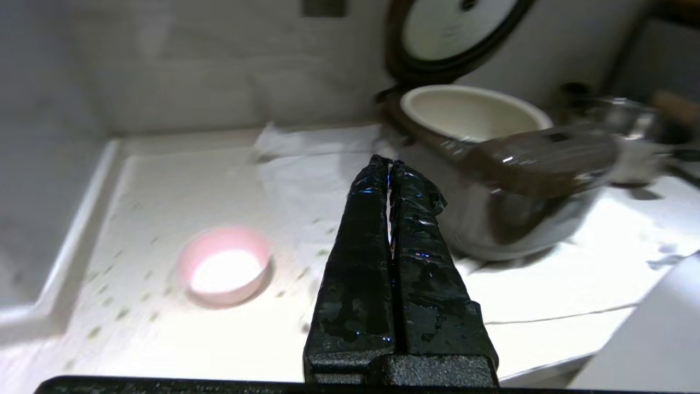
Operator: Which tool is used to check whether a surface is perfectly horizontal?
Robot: A spirit level
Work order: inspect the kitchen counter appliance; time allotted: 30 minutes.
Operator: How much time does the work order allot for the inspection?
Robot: 30 minutes
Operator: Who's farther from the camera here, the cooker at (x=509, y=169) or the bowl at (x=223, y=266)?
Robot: bowl
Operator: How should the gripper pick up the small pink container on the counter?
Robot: Grasp it gently by the rim and keep it level in case it holds anything.
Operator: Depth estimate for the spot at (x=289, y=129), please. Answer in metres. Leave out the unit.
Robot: 0.771
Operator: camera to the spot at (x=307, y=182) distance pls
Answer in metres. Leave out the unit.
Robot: 0.667
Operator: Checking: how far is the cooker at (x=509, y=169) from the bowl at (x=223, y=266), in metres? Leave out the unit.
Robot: 0.390
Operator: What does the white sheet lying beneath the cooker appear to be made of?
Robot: Cloth or paper
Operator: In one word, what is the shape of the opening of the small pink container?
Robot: Round
